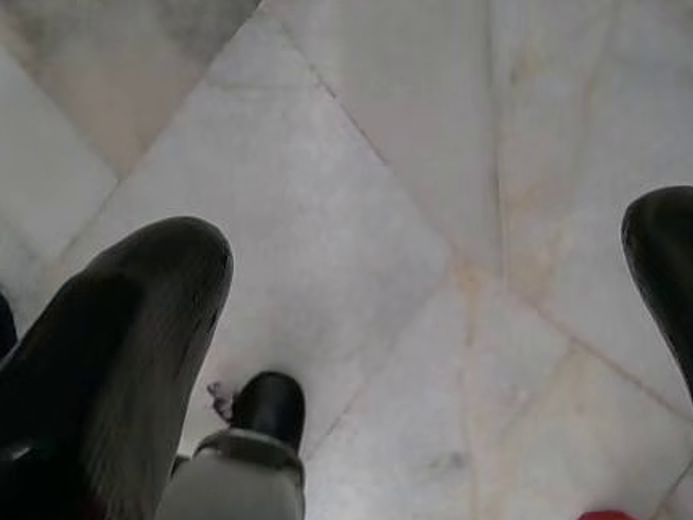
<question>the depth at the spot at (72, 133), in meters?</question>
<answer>Maybe 0.636 meters.</answer>
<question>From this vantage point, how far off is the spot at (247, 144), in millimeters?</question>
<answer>Roughly 645 millimeters.</answer>
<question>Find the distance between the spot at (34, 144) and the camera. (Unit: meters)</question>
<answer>The depth is 0.635 meters.</answer>
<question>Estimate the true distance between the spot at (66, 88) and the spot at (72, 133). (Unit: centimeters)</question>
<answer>It's about 4.6 centimeters.</answer>
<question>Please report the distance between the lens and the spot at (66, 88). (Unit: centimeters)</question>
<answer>Somewhere near 63.6 centimeters.</answer>
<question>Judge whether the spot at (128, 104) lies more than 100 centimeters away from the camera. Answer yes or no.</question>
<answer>no</answer>
